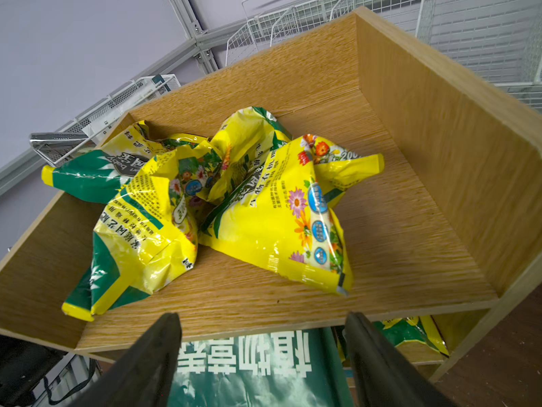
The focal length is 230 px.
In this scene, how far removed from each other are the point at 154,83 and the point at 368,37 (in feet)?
1.296

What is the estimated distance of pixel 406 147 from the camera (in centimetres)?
18.7

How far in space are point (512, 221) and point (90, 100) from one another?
0.686 m

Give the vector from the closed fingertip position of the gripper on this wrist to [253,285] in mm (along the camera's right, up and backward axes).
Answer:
(-13, -7, -74)

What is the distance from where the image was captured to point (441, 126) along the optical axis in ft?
0.443

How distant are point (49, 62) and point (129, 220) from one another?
0.508 metres

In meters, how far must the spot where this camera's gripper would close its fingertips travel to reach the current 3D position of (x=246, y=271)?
0.084

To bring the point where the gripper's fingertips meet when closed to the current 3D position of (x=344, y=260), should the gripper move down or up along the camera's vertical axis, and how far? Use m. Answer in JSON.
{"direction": "up", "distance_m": 0.023}

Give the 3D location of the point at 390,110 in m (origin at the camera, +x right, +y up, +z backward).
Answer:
(0.103, 0.076, -0.203)

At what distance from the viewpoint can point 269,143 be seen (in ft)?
0.753

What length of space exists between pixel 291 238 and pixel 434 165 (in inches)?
4.13

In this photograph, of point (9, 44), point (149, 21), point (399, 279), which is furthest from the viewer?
point (149, 21)

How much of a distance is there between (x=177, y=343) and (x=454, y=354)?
23.1 centimetres

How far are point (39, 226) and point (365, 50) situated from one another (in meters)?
0.336

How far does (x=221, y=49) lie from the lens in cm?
64.5

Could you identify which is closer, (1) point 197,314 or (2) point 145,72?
(1) point 197,314

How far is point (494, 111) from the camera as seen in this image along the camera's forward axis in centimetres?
10.0

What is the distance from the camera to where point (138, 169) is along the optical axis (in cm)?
22.0

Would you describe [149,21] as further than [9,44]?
Yes

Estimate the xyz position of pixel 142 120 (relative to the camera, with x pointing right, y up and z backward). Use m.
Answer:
(-0.175, 0.105, -0.298)

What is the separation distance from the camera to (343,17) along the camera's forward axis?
0.246m

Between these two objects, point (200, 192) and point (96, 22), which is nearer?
point (200, 192)

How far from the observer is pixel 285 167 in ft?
0.455

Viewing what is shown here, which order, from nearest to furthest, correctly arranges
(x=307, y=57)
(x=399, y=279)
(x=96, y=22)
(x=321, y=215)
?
(x=321, y=215) < (x=399, y=279) < (x=307, y=57) < (x=96, y=22)

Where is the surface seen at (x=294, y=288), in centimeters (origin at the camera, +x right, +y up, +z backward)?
(1.6, -5.4, -15.8)

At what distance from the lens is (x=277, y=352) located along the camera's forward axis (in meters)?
0.218

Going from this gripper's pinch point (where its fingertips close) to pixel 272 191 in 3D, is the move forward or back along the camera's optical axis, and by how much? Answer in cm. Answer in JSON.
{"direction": "forward", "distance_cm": 4.5}
